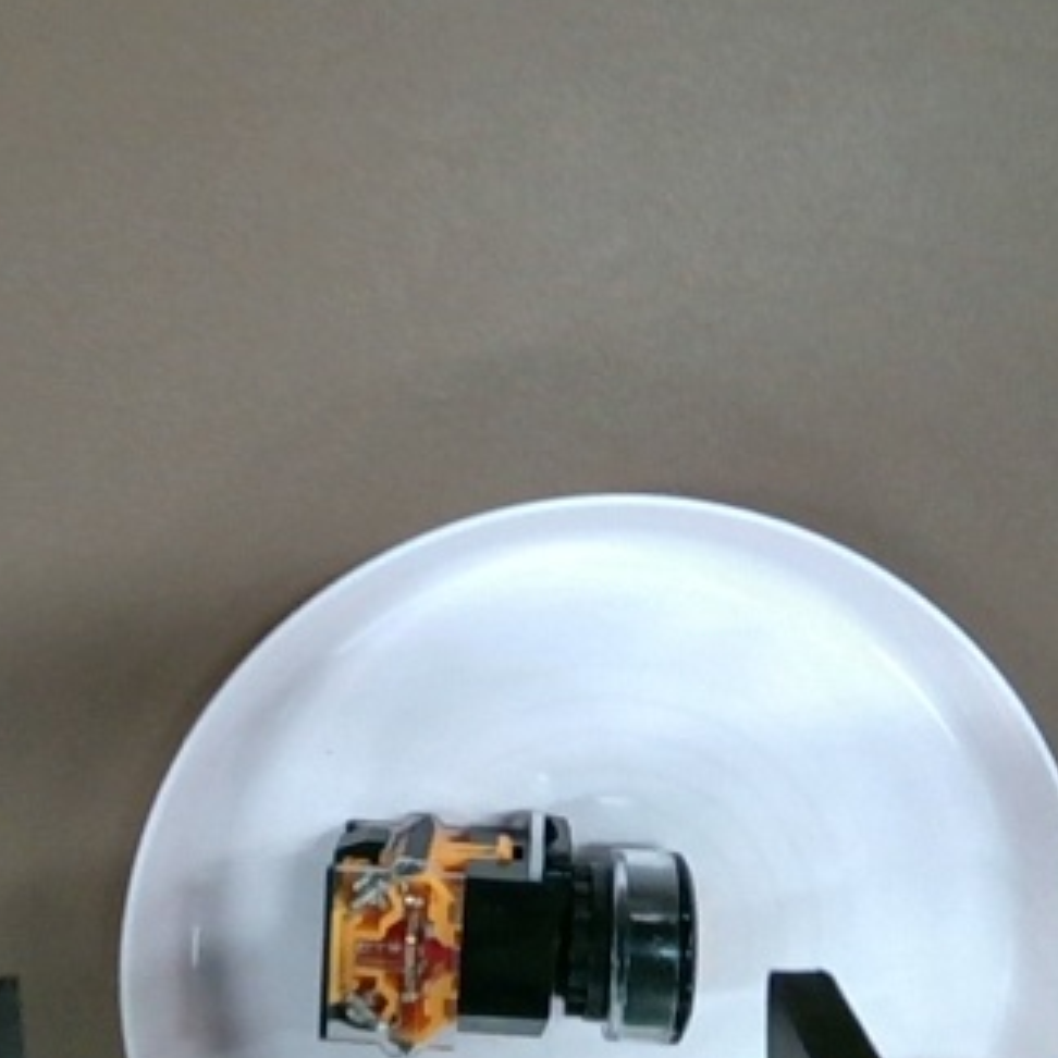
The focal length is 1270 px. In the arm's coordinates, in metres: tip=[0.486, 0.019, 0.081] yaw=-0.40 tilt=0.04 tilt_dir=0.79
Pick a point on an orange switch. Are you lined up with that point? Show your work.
Orange switch: at (501, 935)
Where the gripper would land: (410, 825)
Offset right in the image ≈ 0.016 m
Offset up in the image ≈ -0.015 m
Image right, in the arm's axes = (cos(yaw), sin(yaw)) = (cos(-0.40), sin(-0.40)) = (0.921, -0.389)
Image up, in the arm's axes = (-sin(yaw), cos(yaw)) = (0.389, 0.921)
Move = offset right * image right + offset up * image up = 0.016 * (0.921, -0.389) + (-0.015) * (0.389, 0.921) = (0.009, -0.020) m
Target = tip + move = (0.486, 0.019) + (0.009, -0.020) = (0.495, -0.001) m
Distance to move = sqrt(0.009^2 + (-0.020)^2) = 0.022 m
Lined up (within 0.02 m)? 0.022 >= 0.02, so no
